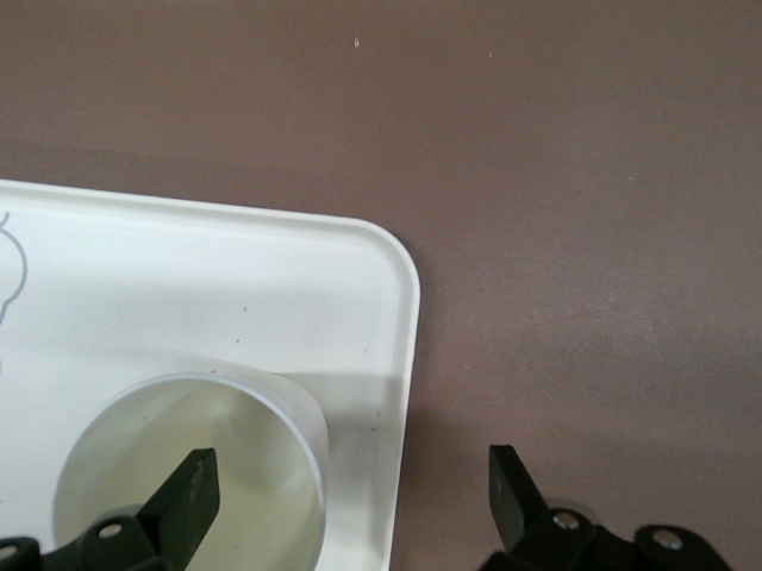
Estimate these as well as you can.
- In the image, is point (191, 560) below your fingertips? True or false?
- True.
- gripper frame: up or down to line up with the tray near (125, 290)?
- Move up.
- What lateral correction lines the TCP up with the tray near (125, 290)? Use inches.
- It comes to 4.3 in left.
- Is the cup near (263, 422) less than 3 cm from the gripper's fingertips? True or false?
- false
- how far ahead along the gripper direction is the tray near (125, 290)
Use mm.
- 56 mm from the fingertips.
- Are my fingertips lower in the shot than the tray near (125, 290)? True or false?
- True.
